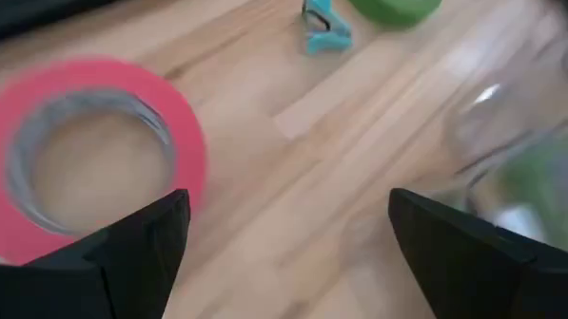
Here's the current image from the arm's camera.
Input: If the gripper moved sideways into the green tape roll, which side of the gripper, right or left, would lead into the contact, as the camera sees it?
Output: right
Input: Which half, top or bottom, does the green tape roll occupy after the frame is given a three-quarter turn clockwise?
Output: top
